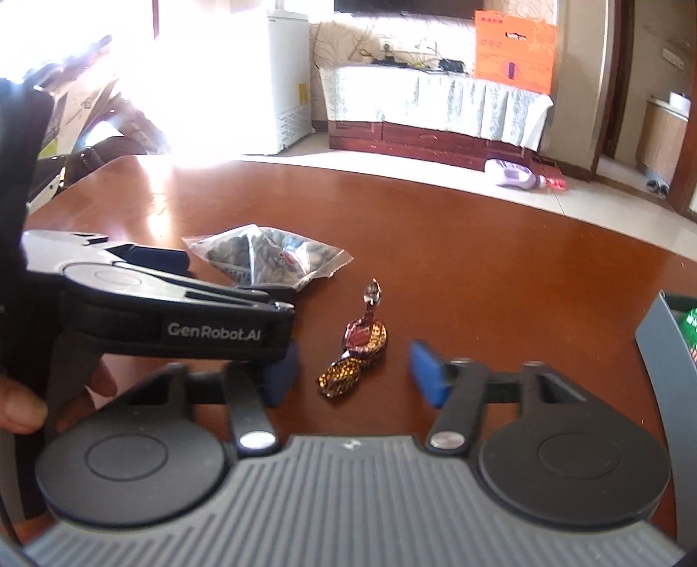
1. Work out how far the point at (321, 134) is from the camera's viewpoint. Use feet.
about 7.2 ft
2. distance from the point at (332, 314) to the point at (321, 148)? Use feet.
about 6.4 ft
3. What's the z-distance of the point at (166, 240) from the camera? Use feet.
about 0.9 ft
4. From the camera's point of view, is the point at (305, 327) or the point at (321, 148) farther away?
the point at (321, 148)
